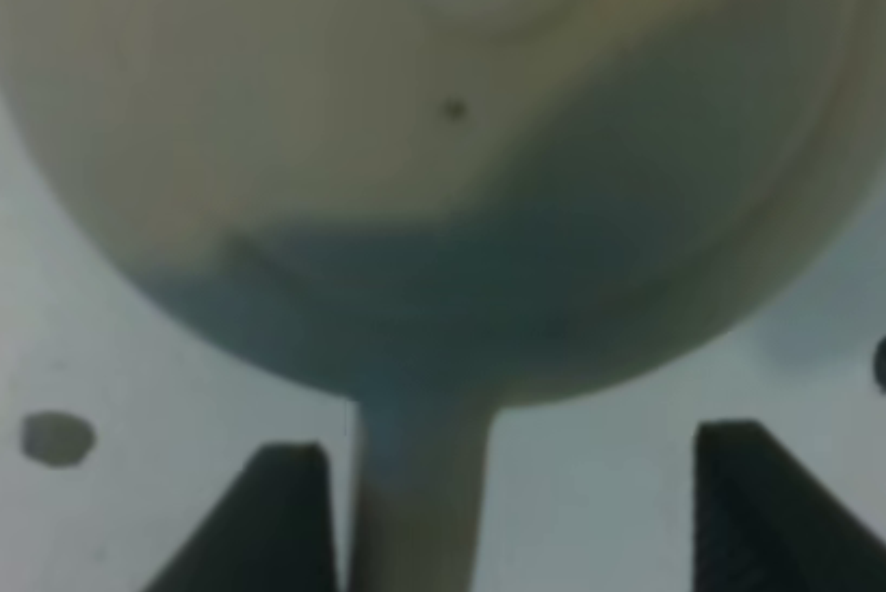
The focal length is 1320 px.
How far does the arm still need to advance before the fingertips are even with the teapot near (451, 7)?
Approximately 5.4 cm.

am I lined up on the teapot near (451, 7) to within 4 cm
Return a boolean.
True

